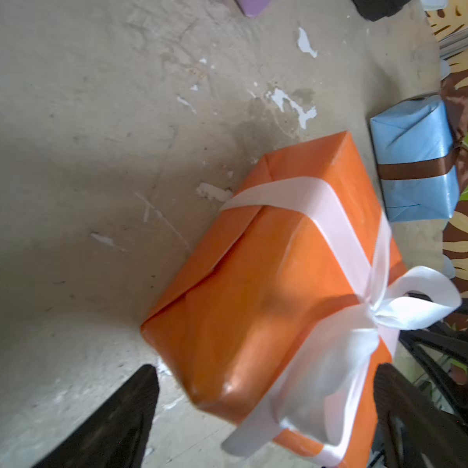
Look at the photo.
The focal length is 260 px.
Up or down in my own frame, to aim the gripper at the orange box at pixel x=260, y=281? In the gripper frame, the vertical direction toward the orange box at pixel x=260, y=281 is up.
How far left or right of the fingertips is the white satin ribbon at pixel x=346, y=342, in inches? Roughly 1.2 in right for the white satin ribbon at pixel x=346, y=342.
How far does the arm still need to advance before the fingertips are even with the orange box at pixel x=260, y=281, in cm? The orange box at pixel x=260, y=281 is 2.0 cm ahead.
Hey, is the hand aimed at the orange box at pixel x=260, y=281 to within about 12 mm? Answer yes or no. No
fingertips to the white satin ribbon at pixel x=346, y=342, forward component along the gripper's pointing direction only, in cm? It's 1.3 cm.
